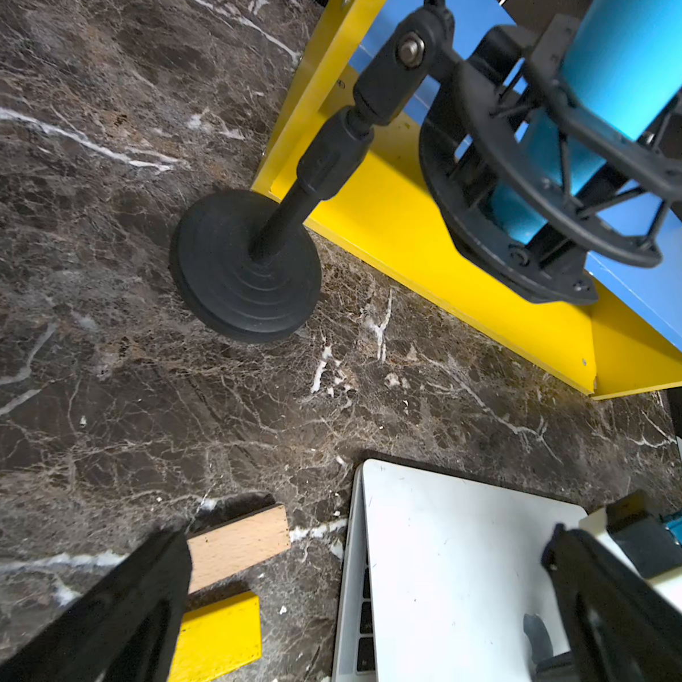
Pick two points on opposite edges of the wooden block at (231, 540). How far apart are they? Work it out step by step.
True size ≈ 2.5 cm
Opposite edges: (225, 525), (244, 568)
Apparent size = sqrt((244 - 225)^2 + (568 - 525)^2) = 47 px
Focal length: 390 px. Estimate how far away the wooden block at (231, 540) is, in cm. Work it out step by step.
Distance from the camera = focal length * true size / apparent size = 390 * 2.5 / 47 = 20.7 cm
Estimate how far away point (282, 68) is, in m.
0.365
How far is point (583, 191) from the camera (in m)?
0.117
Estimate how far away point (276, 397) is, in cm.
27.2
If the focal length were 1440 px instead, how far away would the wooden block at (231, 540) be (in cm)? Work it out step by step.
Distance from the camera = focal length * true size / apparent size = 1440 * 2.5 / 47 = 76.6 cm
